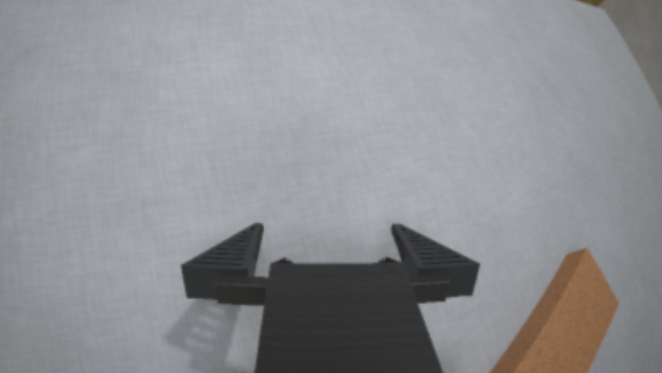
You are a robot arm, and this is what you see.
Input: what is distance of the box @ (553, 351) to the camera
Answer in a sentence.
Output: From the lens, the box is about 7.4 inches away.
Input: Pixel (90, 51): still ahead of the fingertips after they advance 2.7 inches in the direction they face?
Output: No
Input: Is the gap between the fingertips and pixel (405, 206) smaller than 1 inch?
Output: No
